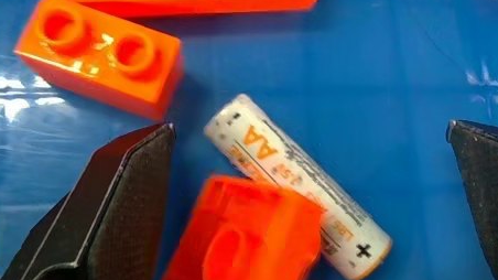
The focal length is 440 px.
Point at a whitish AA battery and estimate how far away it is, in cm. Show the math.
Pixel: (312, 183)
Opposite edges: (222, 109), (377, 266)
Span in pixels = sqrt((377 - 222)**2 + (266 - 109)**2) = 221 px
Physical span ~ 5.1 cm
Depth = focal length * physical span / span in pixels = 440 * 5.1 / 221 = 10.2 cm
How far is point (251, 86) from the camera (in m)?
0.12
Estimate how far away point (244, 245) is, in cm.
9.0
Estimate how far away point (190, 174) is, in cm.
11.1
